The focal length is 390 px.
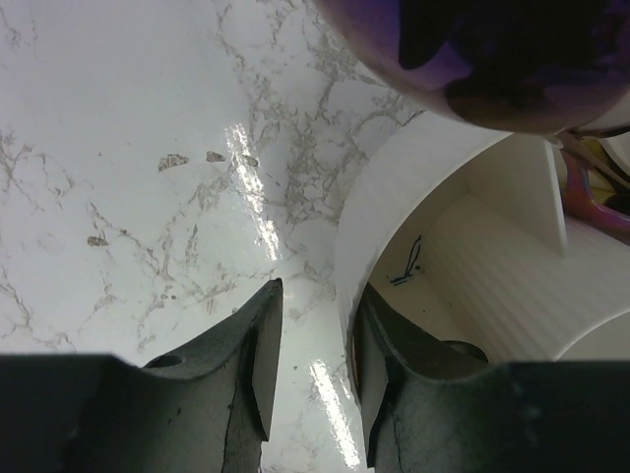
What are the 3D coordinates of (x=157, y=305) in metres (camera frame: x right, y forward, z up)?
(-0.094, 0.220, -0.039)

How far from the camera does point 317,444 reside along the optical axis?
0.269m

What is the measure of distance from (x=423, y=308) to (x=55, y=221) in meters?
0.188

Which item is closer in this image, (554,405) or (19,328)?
(554,405)

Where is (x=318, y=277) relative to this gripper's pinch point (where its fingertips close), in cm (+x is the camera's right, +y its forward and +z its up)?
(0.0, 6.7, -0.3)

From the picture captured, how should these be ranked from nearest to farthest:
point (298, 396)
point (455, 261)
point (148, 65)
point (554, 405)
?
point (554, 405)
point (455, 261)
point (148, 65)
point (298, 396)

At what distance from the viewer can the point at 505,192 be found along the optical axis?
13.4 centimetres

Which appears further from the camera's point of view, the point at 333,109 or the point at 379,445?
the point at 333,109

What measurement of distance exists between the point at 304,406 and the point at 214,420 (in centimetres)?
21.5

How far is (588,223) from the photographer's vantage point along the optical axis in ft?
0.391

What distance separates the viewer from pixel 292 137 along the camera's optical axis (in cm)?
18.7

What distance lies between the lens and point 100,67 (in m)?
0.171

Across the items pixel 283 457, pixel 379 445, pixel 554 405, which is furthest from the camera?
pixel 283 457

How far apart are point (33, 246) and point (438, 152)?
0.691ft

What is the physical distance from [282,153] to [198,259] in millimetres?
74

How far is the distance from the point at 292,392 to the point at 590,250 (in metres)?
0.195

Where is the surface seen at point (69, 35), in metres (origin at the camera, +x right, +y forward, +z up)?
(-0.109, 0.166, 0.088)

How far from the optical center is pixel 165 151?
187 mm

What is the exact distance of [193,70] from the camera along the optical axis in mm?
173

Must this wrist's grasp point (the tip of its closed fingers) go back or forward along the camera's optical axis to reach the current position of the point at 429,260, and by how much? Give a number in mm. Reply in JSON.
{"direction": "forward", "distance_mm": 22}

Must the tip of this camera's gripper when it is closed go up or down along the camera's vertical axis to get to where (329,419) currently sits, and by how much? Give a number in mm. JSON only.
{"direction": "down", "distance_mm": 104}

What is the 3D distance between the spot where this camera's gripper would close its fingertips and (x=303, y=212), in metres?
0.062

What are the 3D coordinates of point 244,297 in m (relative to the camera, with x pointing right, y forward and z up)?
(-0.043, 0.220, -0.034)

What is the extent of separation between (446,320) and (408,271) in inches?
1.62

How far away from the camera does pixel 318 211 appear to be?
0.202 meters

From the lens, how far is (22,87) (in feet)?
0.567

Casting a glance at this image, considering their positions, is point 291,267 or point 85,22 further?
point 291,267
